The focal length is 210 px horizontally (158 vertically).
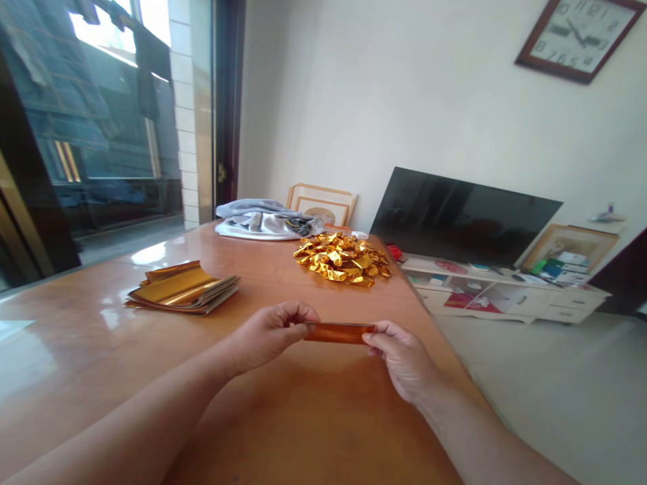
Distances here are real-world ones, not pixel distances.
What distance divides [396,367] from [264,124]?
6.052 feet

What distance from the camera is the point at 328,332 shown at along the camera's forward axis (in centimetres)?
32.8

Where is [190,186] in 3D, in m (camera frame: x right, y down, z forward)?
(-0.805, -0.458, 1.463)

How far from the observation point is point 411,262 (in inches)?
59.55

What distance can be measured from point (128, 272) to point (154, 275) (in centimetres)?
14.1

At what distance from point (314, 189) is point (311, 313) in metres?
1.467

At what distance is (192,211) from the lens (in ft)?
5.094

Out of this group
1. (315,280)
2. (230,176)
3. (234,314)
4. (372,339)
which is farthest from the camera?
(230,176)

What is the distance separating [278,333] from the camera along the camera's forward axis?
261 millimetres

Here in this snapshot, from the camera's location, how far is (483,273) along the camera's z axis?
1557mm

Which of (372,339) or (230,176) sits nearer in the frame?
(372,339)

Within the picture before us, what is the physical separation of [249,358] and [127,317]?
0.305m

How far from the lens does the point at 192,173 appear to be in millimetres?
1403

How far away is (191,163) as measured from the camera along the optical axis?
1370mm

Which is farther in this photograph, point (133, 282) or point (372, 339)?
point (133, 282)

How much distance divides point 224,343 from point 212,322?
0.625 feet

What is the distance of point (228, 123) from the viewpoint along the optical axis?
48.50 inches

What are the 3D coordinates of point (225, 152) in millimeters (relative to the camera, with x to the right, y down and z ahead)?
(-534, -668, 1312)

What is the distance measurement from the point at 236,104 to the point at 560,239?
2.722m

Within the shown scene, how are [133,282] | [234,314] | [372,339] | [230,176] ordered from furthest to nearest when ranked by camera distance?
1. [230,176]
2. [133,282]
3. [234,314]
4. [372,339]

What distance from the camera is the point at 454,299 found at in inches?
66.98

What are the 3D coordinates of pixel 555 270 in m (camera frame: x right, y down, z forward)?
(2.066, 0.331, 1.670)
